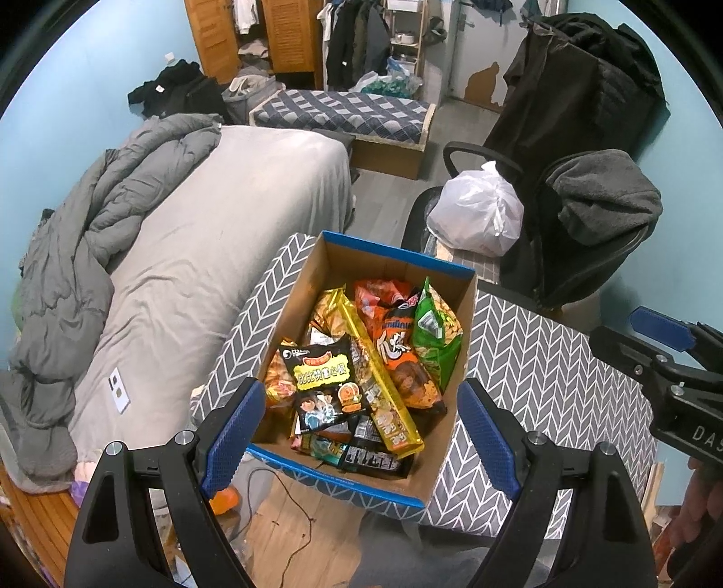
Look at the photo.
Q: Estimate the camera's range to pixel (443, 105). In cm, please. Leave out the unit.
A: 210.5
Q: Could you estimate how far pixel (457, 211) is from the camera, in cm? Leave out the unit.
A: 64.7
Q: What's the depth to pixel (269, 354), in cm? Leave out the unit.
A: 31.4
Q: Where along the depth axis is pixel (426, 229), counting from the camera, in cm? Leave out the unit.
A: 76.8
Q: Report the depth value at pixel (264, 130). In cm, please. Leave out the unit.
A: 112.8
